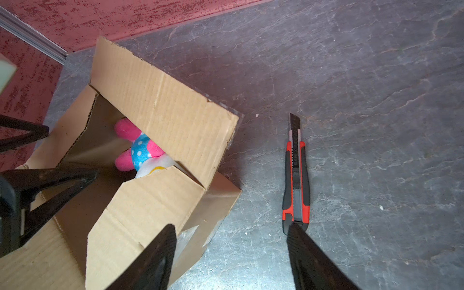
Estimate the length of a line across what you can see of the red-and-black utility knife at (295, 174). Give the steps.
Physical size ≈ 3.4 cm
Endpoints: (285, 174), (307, 174)
Size in the image = 307 - 285 = 22 px
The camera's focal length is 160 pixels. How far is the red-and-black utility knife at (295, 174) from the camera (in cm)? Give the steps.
Depth = focal length * physical size / size in the image = 160 * 3.4 / 22 = 24.7 cm
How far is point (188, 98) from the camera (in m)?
0.148
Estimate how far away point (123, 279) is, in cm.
6.1
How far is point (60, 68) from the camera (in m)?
0.609
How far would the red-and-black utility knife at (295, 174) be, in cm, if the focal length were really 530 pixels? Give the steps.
Depth = focal length * physical size / size in the image = 530 * 3.4 / 22 = 81.9 cm
